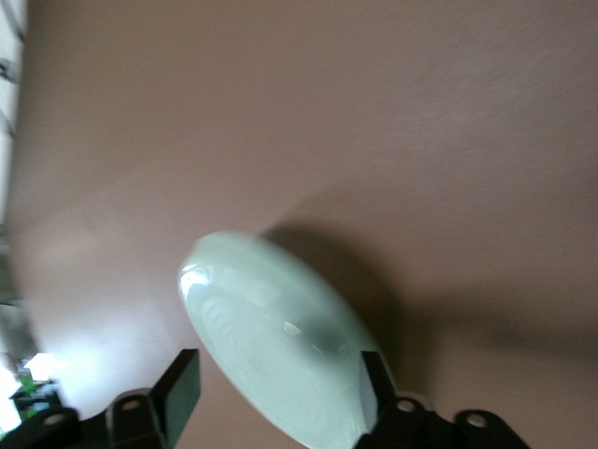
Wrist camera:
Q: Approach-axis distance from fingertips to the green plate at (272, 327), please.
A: 4.6cm
